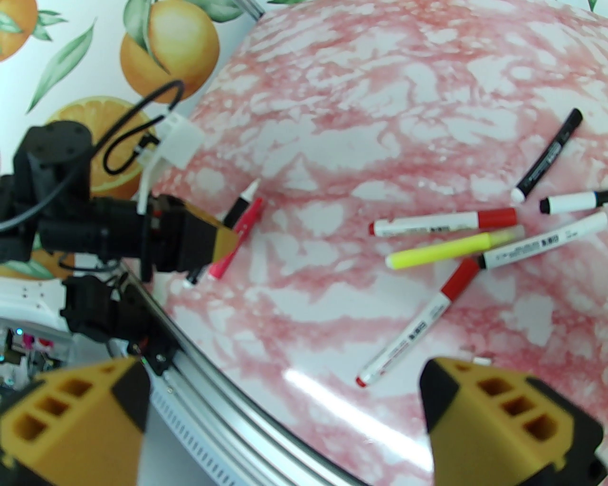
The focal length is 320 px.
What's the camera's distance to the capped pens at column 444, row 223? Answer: 254 mm
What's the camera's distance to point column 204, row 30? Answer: 669 mm
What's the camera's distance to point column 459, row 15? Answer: 332 mm
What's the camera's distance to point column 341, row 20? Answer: 479 mm
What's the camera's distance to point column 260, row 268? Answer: 373 mm
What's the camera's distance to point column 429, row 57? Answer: 341 mm
